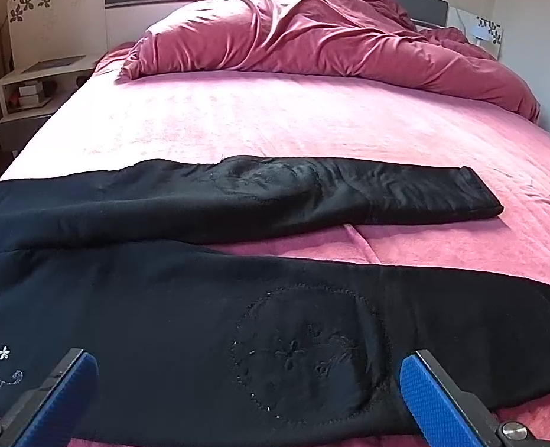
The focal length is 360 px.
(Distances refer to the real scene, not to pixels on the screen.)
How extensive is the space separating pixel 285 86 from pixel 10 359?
913 millimetres

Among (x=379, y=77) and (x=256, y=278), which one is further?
(x=379, y=77)

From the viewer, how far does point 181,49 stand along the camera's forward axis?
3.239 ft

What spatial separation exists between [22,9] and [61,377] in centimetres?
206.4

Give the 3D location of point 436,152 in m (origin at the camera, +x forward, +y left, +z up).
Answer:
(0.684, -0.331, 0.148)

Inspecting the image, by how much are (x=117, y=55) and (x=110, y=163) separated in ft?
3.550

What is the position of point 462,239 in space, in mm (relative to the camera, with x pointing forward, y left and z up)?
(446, -254, -18)

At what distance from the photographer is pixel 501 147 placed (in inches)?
31.41

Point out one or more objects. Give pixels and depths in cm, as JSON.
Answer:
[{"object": "pink bed", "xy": [368, 139], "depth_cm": 68.8}]

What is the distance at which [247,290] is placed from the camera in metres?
0.330

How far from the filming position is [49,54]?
1.475 m

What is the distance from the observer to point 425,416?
9.6 centimetres

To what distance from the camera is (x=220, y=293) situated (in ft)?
1.063

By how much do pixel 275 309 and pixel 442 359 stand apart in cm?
16.3

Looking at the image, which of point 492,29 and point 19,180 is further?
point 492,29

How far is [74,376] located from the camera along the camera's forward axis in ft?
0.302

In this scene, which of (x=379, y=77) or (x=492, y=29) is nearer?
(x=379, y=77)

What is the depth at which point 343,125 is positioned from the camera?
73.8 cm
